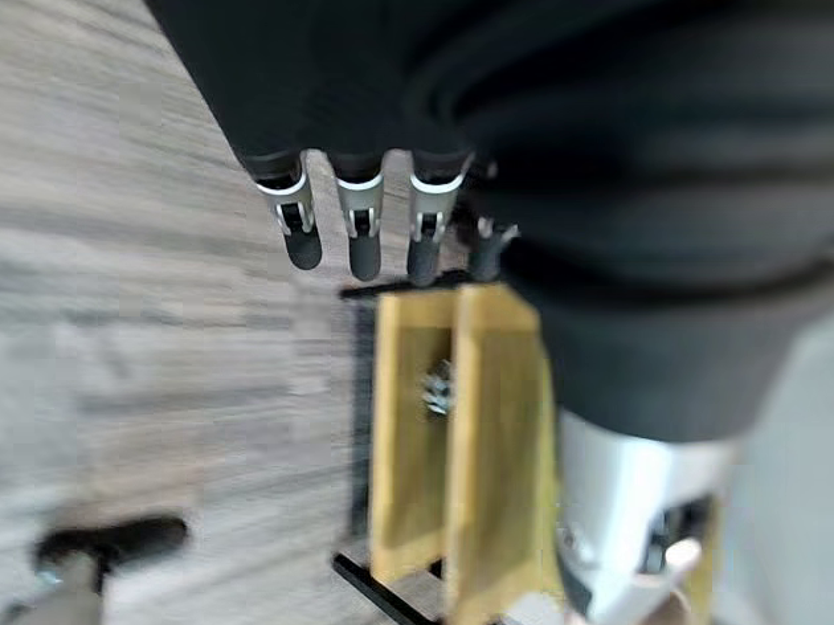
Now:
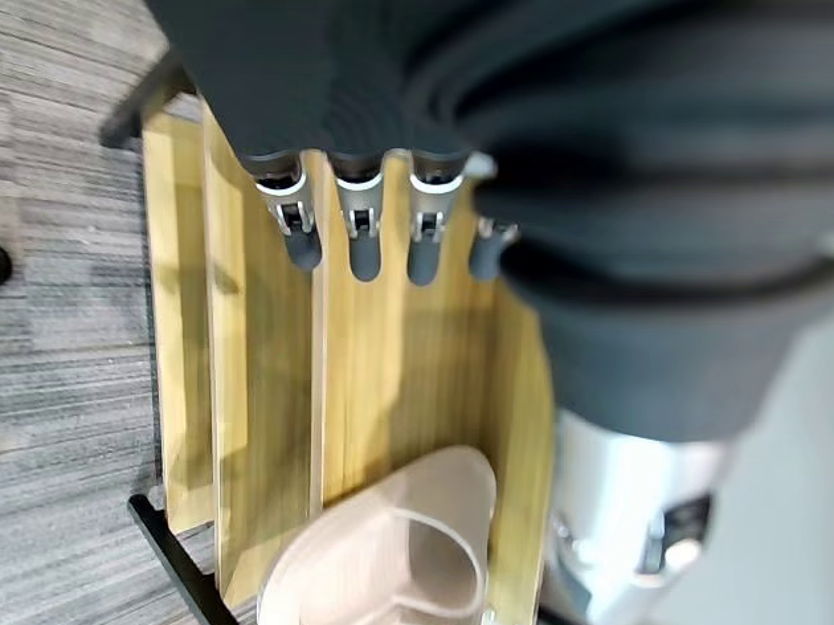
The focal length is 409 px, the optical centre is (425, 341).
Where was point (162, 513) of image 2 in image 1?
[364, 567]
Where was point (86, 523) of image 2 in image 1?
[305, 576]
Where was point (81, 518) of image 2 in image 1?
[303, 572]
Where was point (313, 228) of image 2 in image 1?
on the gripper
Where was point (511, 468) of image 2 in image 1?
hidden
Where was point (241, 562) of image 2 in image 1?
[455, 606]
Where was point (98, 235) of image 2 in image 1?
[330, 359]
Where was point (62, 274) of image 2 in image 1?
[310, 389]
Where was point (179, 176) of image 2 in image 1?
[394, 321]
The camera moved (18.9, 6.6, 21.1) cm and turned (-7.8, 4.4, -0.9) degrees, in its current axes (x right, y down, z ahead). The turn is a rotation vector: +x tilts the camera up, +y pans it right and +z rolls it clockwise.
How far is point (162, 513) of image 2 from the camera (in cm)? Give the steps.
Match in image 1: (364, 567)
Lens distortion: small
With the camera's turn undone = (364, 567) rotated by (7.8, -4.4, 0.9) degrees = (333, 500)
Disparity in x = 333 - 162 = 171 px
Pixels from centre = 333 - 425 = -92 px
Depth = (focal length * move right - pixels from centre * move ahead) / disparity = (409 * 18.9 - (-92) * 21.1) / 171 = (7730.1 - (-1941.2)) / 171 = 9671.3 / 171 = 56.6 cm
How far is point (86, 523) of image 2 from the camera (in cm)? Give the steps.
Match in image 1: (305, 576)
Lens distortion: small
With the camera's turn undone = (305, 576) rotated by (7.8, -4.4, 0.9) degrees = (276, 510)
Disparity in x = 276 - 86 = 190 px
Pixels from centre = 276 - 425 = -149 px
Depth = (focal length * move right - pixels from centre * move ahead) / disparity = (409 * 18.9 - (-149) * 21.1) / 190 = (7730.1 - (-3143.9)) / 190 = 10874 / 190 = 57.2 cm
